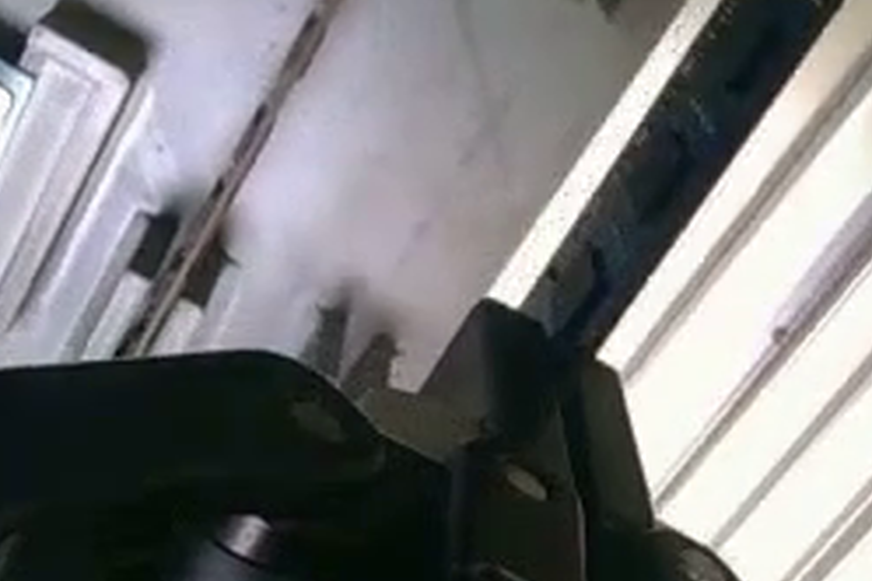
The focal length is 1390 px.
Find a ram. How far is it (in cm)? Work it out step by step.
Pixel: (705, 99)
Edges: (650, 105), (730, 160)
Size in pixels = sqrt((730 - 650)^2 + (160 - 105)^2) = 97 px
Actual size: about 1.0 cm
Distance = focal length * actual size / size in pixels = 1390 * 1.0 / 97 = 14.3 cm
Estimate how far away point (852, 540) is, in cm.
29.3
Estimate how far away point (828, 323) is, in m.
0.27
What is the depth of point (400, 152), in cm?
24.1
